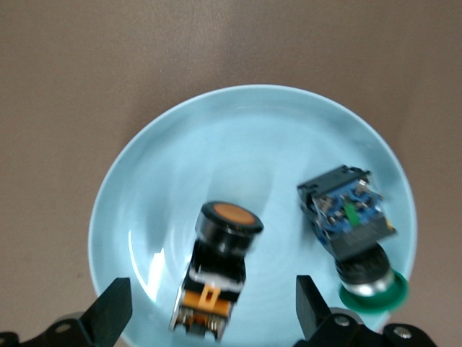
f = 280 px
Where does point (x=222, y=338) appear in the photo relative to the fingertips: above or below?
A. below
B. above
A

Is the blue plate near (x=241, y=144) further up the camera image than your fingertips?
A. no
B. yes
B

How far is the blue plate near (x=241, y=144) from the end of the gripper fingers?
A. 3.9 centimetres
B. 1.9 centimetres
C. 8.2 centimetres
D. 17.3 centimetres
C

